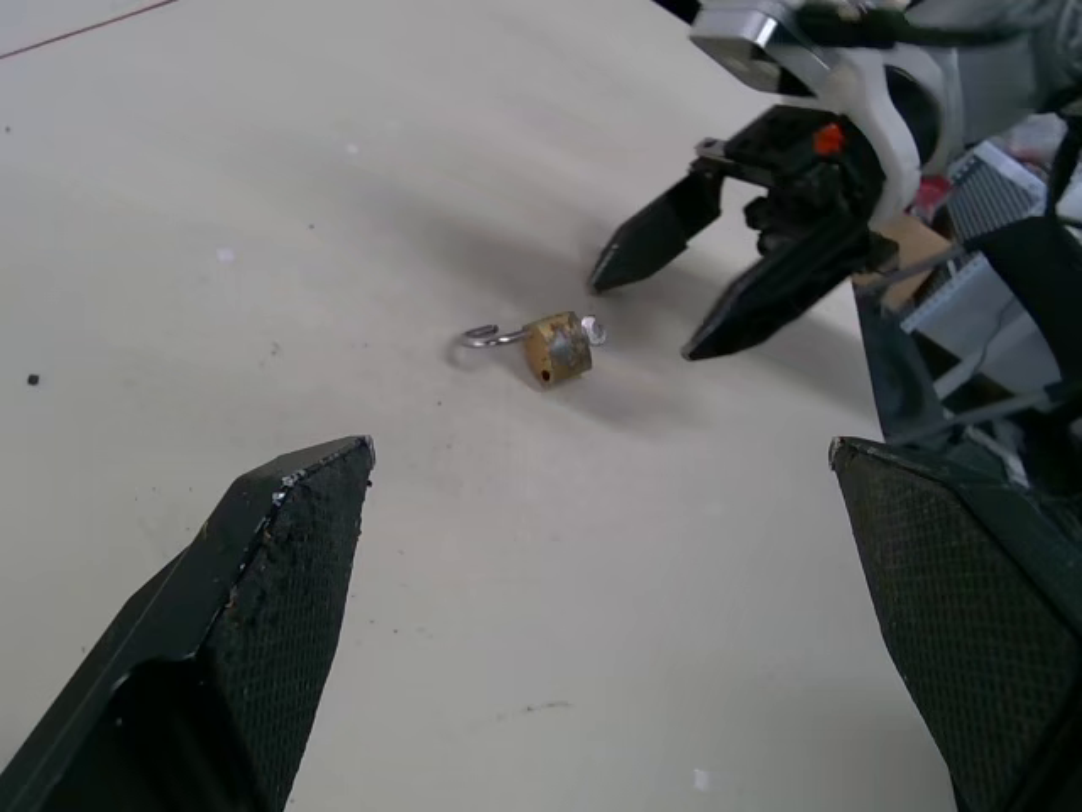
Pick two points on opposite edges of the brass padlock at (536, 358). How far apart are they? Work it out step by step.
Actual size ≈ 2.3 cm
Opposite edges: (531, 323), (541, 384)
Apparent size = √((541 - 531)² + (384 - 323)²) = 62 px
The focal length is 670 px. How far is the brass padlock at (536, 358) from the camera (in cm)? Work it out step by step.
Depth = focal length × actual size / apparent size = 670 × 2.3 / 62 = 24.9 cm
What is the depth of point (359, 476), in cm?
9.7
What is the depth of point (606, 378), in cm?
25.1
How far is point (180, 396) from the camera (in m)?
0.167
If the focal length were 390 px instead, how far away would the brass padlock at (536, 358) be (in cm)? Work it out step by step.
Depth = focal length × actual size / apparent size = 390 × 2.3 / 62 = 14.5 cm
